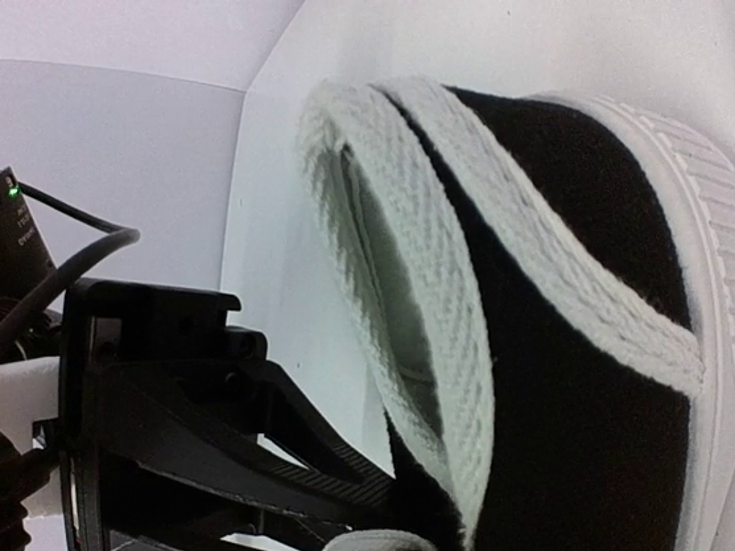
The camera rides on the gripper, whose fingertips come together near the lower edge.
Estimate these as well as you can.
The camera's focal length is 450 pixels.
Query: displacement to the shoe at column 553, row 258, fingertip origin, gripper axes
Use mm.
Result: About 19 mm right, 73 mm up and 15 mm back.
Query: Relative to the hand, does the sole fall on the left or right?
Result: Pretty sure it's right.
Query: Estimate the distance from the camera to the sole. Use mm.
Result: About 58 mm from the camera.
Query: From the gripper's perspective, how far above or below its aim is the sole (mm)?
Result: Approximately 77 mm up.
